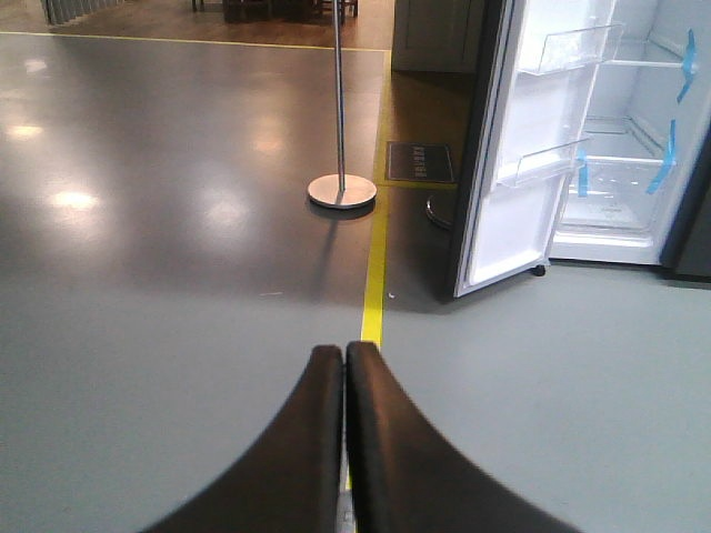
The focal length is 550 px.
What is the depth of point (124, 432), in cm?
119.4
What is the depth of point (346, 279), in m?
1.686
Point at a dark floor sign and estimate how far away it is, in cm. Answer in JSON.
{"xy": [413, 161], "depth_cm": 247.0}
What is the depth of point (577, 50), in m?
1.236
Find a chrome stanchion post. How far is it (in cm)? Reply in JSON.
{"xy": [337, 191], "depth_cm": 213.5}
